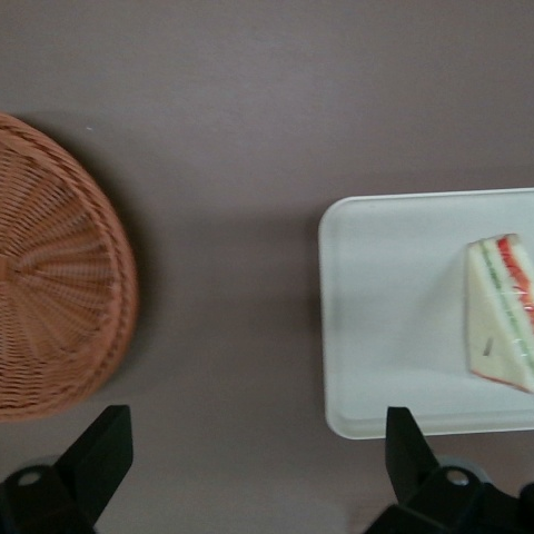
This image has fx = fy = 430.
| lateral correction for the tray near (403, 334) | right |
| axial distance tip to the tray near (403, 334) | 0.279 m |
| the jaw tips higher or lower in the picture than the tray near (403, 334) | lower |
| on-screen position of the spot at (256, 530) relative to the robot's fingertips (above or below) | below |
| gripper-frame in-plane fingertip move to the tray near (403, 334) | right by 0.127 m, down by 0.059 m |
